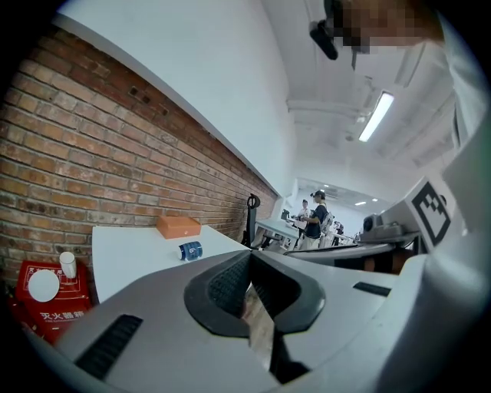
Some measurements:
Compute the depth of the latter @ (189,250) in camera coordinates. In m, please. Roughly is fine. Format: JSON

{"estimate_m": 0.4}

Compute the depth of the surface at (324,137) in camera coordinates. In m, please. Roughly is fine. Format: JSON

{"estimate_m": 2.4}

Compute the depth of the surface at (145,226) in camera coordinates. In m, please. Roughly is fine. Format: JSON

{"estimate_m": 0.5}

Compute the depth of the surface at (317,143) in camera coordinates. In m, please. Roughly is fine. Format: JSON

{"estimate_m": 2.8}

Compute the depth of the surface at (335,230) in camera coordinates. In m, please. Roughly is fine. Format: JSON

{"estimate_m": 4.5}

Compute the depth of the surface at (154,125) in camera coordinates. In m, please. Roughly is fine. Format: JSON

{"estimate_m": 0.4}

